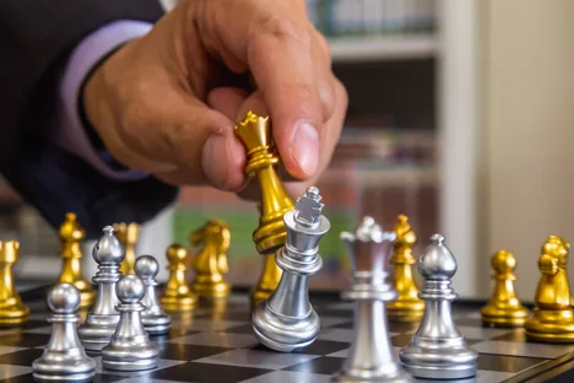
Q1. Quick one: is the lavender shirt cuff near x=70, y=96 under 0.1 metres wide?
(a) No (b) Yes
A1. b

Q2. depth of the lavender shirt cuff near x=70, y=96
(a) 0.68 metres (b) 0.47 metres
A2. a

